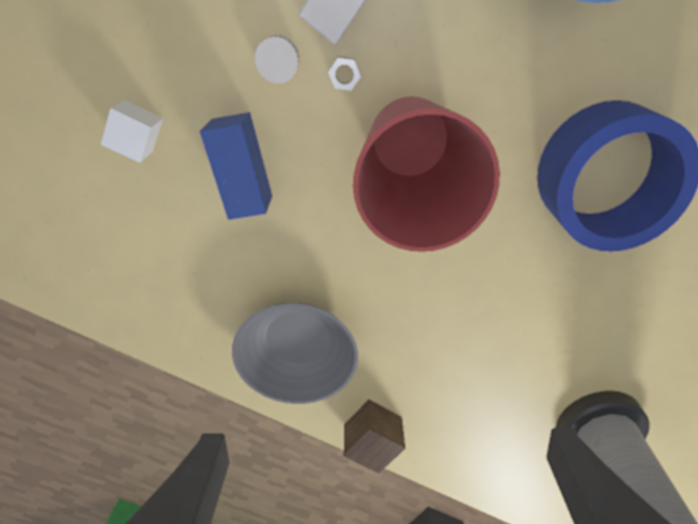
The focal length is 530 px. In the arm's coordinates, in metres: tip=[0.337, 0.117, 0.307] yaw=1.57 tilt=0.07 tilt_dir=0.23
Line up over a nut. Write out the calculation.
Nut: at (340, 83)
Where the gripper would land: (366, 158)
Gap right in the image ≈ -0.016 m
Gap up in the image ≈ 0.037 m
Image right, in the arm's axes = (cos(yaw), sin(yaw)) = (cos(1.57), sin(1.57)) = (0.001, 1.000)
Image up, in the arm's axes = (-sin(yaw), cos(yaw)) = (-1.000, 0.001)
Move = gap right · image right + gap up · image up = -0.016 · (0.001, 1.000) + 0.037 · (-1.000, 0.001) = (-0.037, -0.016) m
Target = tip + move = (0.337, 0.117) + (-0.037, -0.016) = (0.300, 0.101) m
Length of the move = √((-0.037)² + (-0.016)²) = 0.040 m
Already lined up (within 0.02 m)? 0.040 ≥ 0.02, so no
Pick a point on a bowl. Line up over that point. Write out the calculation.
Bowl: at (294, 353)
Where the gripper would land: (366, 158)
Gap right in the image ≈ -0.069 m
Gap up in the image ≈ -0.197 m
Image right, in the arm's axes = (cos(yaw), sin(yaw)) = (cos(1.57), sin(1.57)) = (0.001, 1.000)
Image up, in the arm's axes = (-sin(yaw), cos(yaw)) = (-1.000, 0.001)
Move = gap right · image right + gap up · image up = -0.069 · (0.001, 1.000) + (-0.197) · (-1.000, 0.001) = (0.197, -0.069) m
Target = tip + move = (0.337, 0.117) + (0.197, -0.069) = (0.534, 0.048) m
Length of the move = √(0.197² + (-0.069)²) = 0.209 m
Already lined up (within 0.02 m)? 0.209 ≥ 0.02, so no
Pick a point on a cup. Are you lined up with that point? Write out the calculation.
Cup: at (424, 175)
Where the gripper would land: (366, 158)
Gap right in the image ≈ 0.045 m
Gap up in the image ≈ -0.029 m
Image right, in the arm's axes = (cos(yaw), sin(yaw)) = (cos(1.57), sin(1.57)) = (0.001, 1.000)
Image up, in the arm's axes = (-sin(yaw), cos(yaw)) = (-1.000, 0.001)
Move = gap right · image right + gap up · image up = 0.045 · (0.001, 1.000) + (-0.029) · (-1.000, 0.001) = (0.029, 0.045) m
Target = tip + move = (0.337, 0.117) + (0.029, 0.045) = (0.366, 0.162) m
Length of the move = √(0.029² + 0.045²) = 0.054 m
Lined up (within 0.02 m)? 0.054 ≥ 0.02, so no
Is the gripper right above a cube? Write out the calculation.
Cube: at (131, 131)
Where the gripper would land: (366, 158)
Gap right in the image ≈ -0.159 m
Gap up in the image ≈ 0.012 m
Image right, in the arm's axes = (cos(yaw), sin(yaw)) = (cos(1.57), sin(1.57)) = (0.001, 1.000)
Image up, in the arm's axes = (-sin(yaw), cos(yaw)) = (-1.000, 0.001)
Move = gap right · image right + gap up · image up = -0.159 · (0.001, 1.000) + 0.012 · (-1.000, 0.001) = (-0.012, -0.159) m
Target = tip + move = (0.337, 0.117) + (-0.012, -0.159) = (0.325, -0.042) m
Length of the move = √((-0.012)² + (-0.159)²) = 0.159 m
Lined up (within 0.02 m)? 0.159 ≥ 0.02, so no
